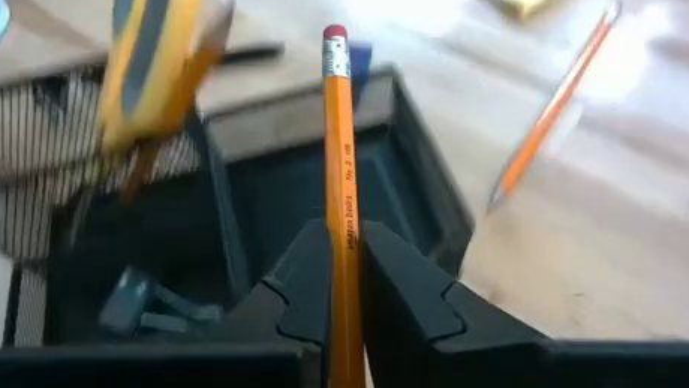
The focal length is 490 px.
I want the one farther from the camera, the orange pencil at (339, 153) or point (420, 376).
It's the orange pencil at (339, 153).
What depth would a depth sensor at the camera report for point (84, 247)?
Maybe 253mm.
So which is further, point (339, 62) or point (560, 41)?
Farther: point (560, 41)
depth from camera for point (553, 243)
I'd estimate 258mm.
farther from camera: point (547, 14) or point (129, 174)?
Point (547, 14) is farther.
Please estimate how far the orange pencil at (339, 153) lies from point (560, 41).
My estimate is 279mm.
